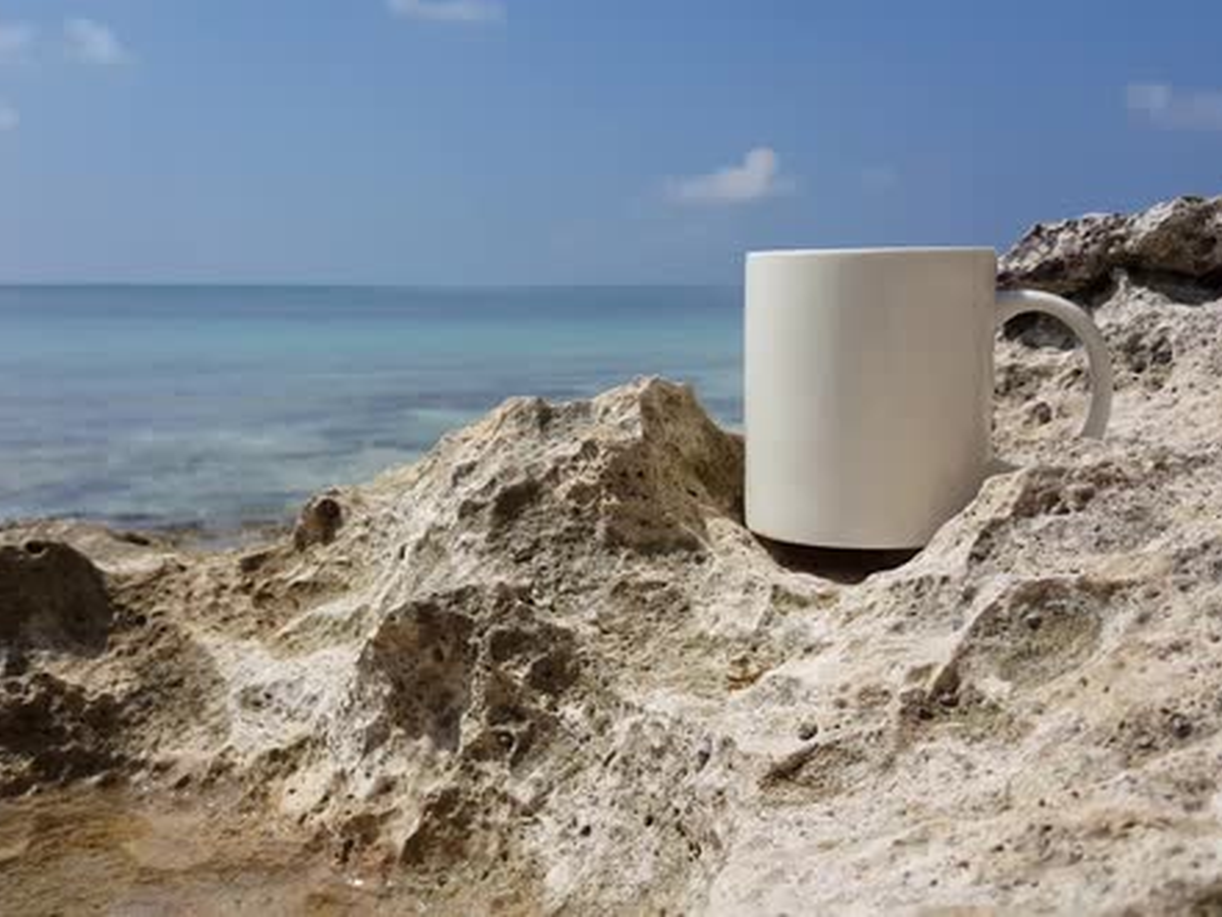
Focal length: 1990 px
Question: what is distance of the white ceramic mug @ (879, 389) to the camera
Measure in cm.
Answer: 64.9 cm

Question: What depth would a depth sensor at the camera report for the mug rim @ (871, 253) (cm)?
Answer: 64.0 cm

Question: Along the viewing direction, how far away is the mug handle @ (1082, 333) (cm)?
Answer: 67.7 cm

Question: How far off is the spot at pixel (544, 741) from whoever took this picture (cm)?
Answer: 60.7 cm

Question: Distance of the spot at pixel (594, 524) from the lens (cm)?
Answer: 65.9 cm

